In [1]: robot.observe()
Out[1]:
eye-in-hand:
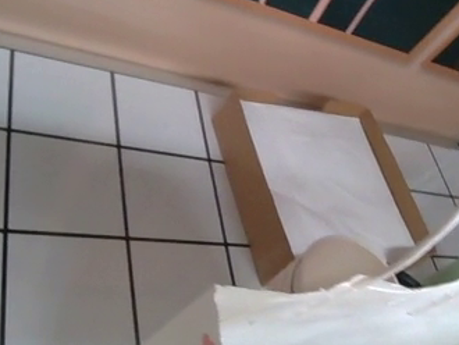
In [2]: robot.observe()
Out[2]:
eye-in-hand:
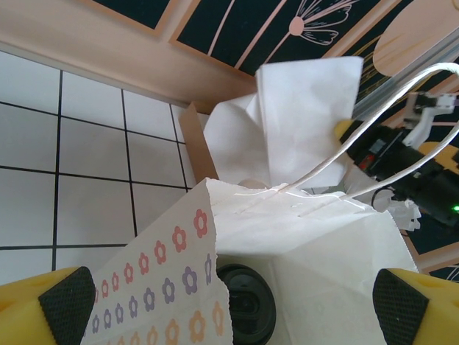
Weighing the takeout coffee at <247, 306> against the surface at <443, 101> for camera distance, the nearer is the takeout coffee at <247, 306>.
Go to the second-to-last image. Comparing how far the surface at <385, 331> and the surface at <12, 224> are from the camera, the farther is the surface at <12, 224>.
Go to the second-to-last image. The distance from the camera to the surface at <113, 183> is 516 mm.
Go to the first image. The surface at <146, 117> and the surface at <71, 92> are 78 mm apart.
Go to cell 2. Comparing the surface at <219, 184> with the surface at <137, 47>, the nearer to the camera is the surface at <219, 184>.
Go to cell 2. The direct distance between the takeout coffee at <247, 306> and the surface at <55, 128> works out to 354 mm.
